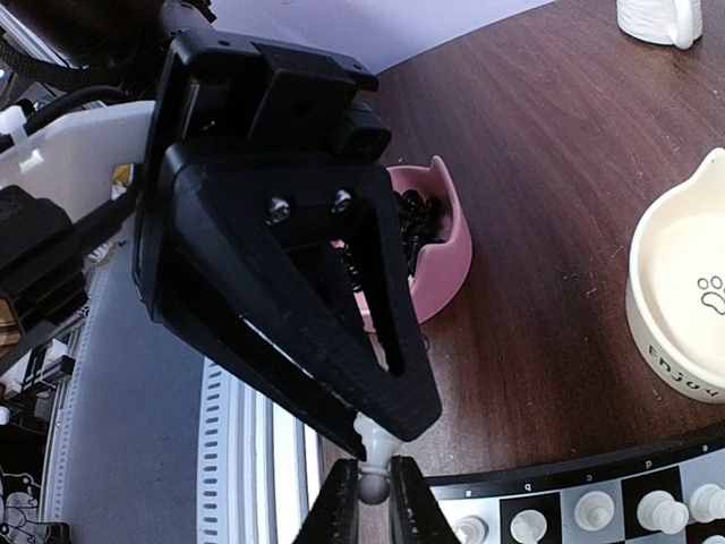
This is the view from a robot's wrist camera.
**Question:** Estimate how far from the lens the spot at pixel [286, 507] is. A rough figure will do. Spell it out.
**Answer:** two hundred thirty millimetres

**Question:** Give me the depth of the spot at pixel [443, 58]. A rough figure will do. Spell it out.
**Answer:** four hundred thirty millimetres

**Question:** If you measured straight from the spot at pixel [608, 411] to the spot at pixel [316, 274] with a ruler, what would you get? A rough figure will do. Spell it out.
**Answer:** one hundred seventy-three millimetres

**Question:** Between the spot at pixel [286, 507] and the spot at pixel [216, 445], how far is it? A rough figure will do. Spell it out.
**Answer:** ninety-one millimetres

